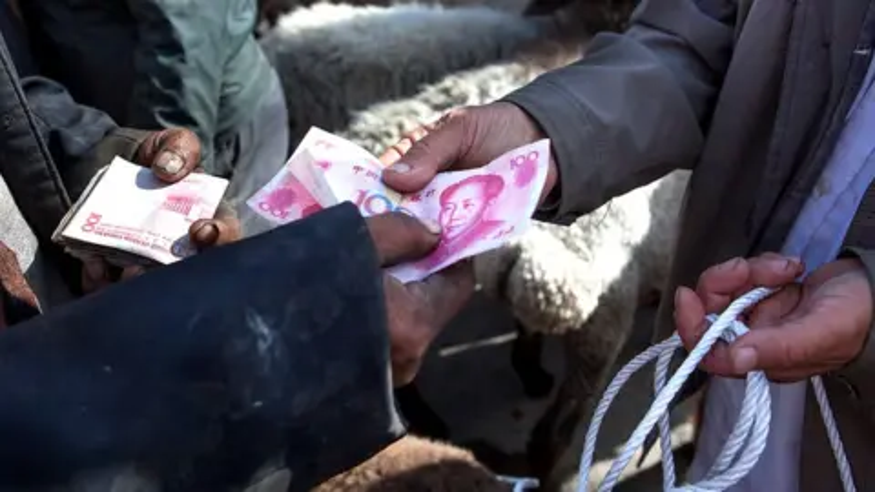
**Question:** What depth does the camera see the cuff of sleeve located at (x=102, y=157) at in feet? Roughly is fine. Number only.
**Answer:** 5

